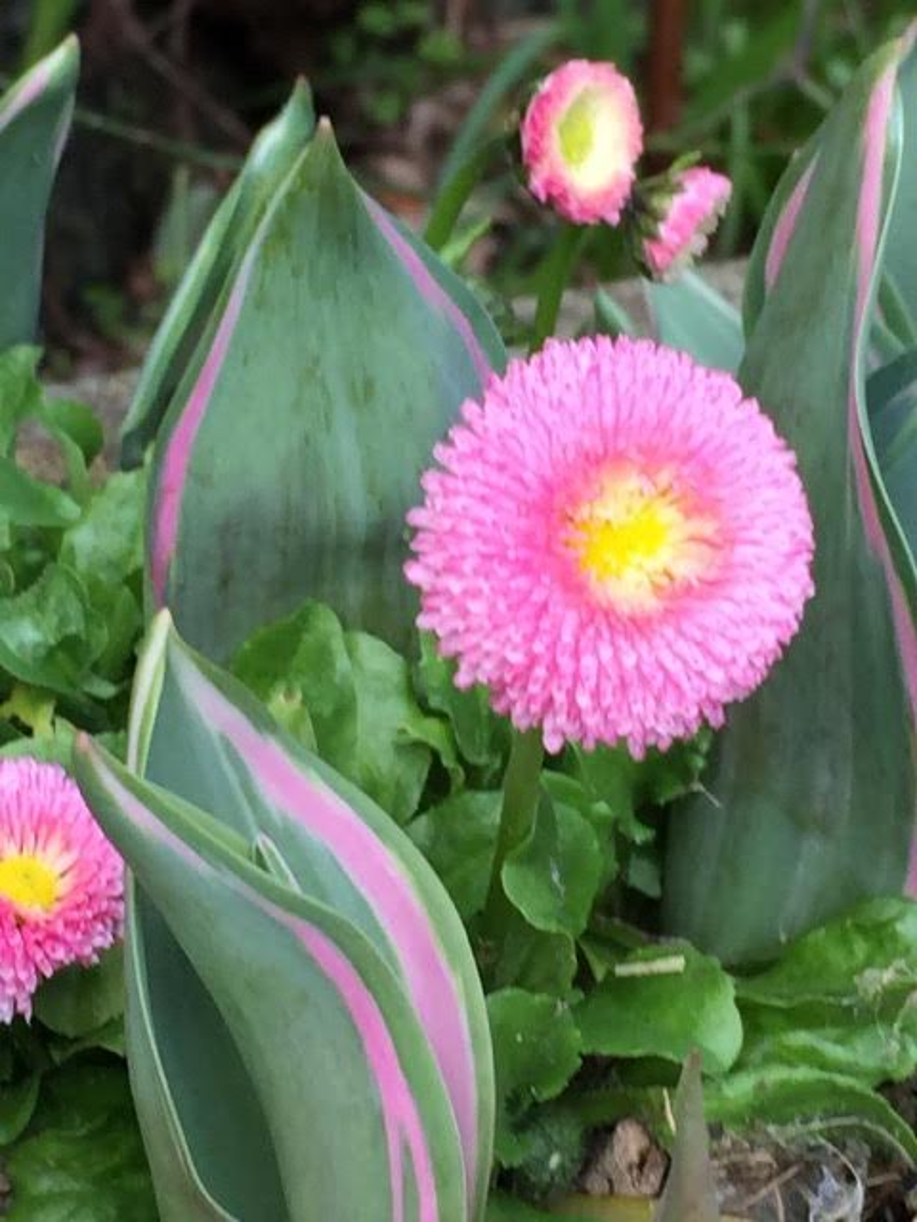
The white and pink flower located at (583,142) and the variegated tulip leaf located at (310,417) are 0.049 meters apart.
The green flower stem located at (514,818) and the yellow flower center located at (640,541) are 0.058 meters apart.
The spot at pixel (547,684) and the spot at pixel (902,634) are 0.062 meters apart.
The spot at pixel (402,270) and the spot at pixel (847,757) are 0.081 meters apart.
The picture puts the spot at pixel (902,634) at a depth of 0.332 meters.
